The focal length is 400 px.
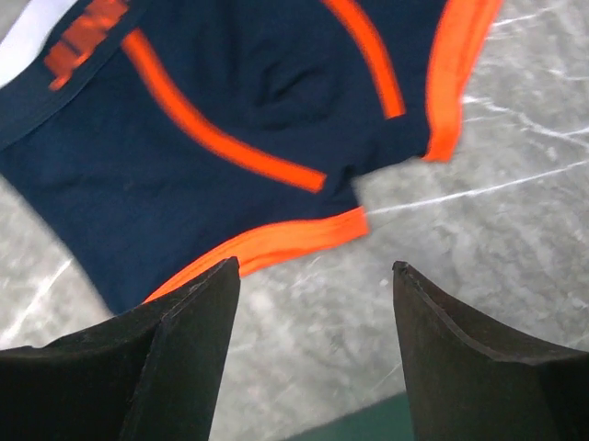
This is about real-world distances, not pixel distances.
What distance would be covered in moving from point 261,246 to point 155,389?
0.177 m

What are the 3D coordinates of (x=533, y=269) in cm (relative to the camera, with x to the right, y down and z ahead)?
(16.1, 3.3, 25.6)

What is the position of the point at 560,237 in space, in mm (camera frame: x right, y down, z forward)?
(178, 11, 251)

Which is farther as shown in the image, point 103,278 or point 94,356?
point 103,278

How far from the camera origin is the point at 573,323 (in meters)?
0.261

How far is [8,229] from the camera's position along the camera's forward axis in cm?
27.7

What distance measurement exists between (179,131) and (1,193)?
12.7 centimetres

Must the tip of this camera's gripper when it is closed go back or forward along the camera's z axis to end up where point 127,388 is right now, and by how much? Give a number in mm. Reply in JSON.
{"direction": "back", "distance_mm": 79}

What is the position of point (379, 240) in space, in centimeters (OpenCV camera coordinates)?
(5.6, 1.3, 26.0)

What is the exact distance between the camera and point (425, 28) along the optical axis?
0.227 meters

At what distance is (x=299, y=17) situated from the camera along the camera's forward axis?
9.08 inches

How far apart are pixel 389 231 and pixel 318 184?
0.058 meters

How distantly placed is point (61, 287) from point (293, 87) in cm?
20.4

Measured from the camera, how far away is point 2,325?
0.954ft

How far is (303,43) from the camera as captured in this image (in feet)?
0.764

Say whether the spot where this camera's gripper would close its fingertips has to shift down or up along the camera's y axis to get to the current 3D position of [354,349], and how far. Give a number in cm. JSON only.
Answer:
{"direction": "down", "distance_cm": 7.2}

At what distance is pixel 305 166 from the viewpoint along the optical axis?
242 millimetres

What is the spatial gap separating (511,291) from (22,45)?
0.347m

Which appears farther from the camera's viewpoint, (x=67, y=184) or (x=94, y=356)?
(x=67, y=184)

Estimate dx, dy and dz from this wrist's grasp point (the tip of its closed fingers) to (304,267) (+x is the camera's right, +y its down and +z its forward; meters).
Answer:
(-0.001, 0.014, 0.118)

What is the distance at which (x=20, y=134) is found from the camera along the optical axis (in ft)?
0.850

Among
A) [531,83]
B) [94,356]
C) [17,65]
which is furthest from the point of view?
[17,65]

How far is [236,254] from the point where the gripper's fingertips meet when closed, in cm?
11.9

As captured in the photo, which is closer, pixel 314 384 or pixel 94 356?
pixel 94 356

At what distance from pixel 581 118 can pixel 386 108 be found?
0.126 meters

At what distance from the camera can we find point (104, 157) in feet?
0.846

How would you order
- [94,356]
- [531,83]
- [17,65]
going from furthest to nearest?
[17,65], [531,83], [94,356]
